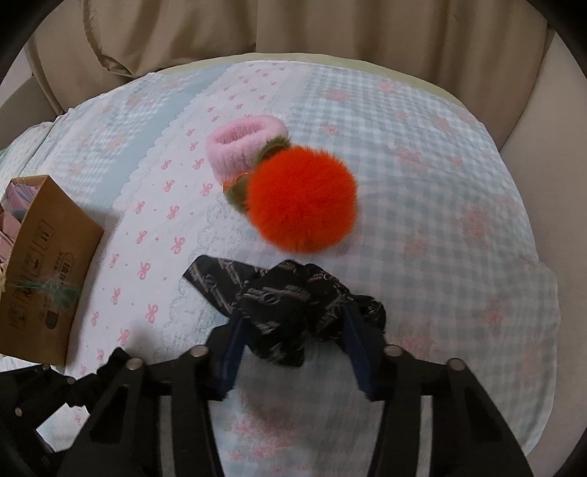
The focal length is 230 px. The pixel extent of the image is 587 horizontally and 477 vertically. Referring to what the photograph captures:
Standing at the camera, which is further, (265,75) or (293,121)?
(265,75)

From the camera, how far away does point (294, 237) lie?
0.13 metres

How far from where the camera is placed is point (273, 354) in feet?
0.38

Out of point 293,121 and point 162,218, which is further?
point 293,121

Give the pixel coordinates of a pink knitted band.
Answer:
[244, 145]

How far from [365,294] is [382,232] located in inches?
2.08

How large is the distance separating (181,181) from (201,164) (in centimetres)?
2.8

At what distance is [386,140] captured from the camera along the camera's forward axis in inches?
8.61

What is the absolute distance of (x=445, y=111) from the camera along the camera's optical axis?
0.27m

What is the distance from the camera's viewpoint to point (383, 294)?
0.15m

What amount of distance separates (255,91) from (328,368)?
0.36 metres

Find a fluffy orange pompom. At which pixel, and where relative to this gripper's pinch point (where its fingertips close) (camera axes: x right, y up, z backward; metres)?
(303, 198), offset (0.005, 0.065, 0.003)

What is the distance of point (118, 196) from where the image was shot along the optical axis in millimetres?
200

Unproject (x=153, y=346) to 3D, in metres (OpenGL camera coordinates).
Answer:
(-0.105, -0.074, -0.134)

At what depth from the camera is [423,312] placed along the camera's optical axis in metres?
0.14

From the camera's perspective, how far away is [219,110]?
0.26 m

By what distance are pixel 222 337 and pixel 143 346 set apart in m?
0.10

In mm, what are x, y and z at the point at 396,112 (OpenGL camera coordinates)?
(148, 194, -251)

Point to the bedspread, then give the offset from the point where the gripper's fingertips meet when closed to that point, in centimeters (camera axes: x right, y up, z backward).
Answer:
(422, 154), offset (14.8, 14.5, -8.1)

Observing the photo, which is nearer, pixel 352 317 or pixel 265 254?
pixel 352 317

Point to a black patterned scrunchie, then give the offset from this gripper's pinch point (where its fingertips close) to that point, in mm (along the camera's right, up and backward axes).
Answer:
(283, 305), offset (-6, 9, 20)
